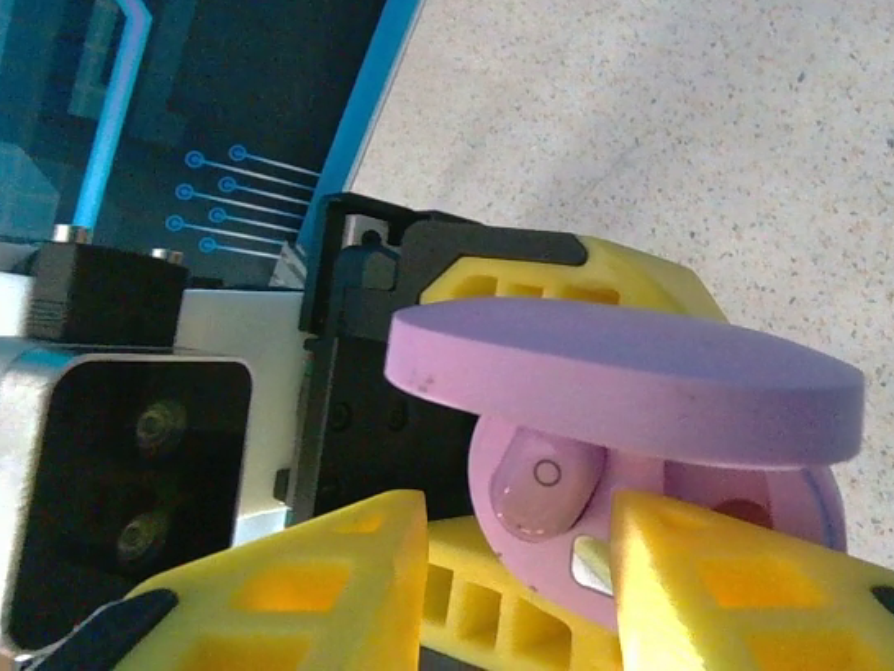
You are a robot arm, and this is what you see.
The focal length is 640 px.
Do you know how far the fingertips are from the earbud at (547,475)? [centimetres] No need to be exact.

1

